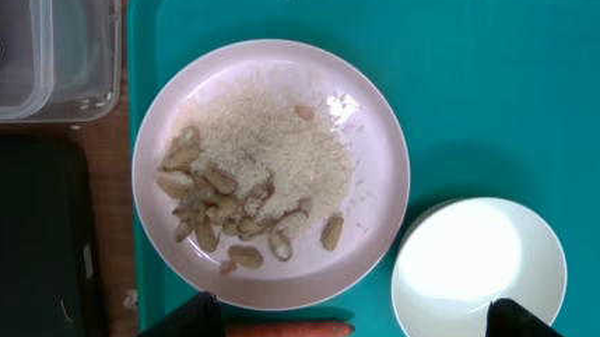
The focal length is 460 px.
Question: How far off is the surface at (265, 28) from whoever took this picture? Reply in plain English.
Answer: I'd estimate 0.316m.

Question: Estimate the distance between the camera and the surface at (502, 106). Reply in plain English.
Answer: It's about 0.316m away.

Question: I want to know how far the surface at (438, 16) is from the camera. Reply in plain English.
Answer: Around 0.309m.

